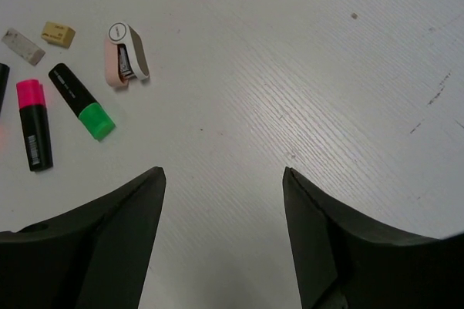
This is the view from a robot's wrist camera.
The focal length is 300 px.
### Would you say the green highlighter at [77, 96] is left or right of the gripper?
left

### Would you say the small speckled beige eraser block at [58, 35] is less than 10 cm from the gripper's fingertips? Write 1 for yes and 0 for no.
0

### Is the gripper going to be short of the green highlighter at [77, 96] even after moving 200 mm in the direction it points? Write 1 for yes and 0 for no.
0

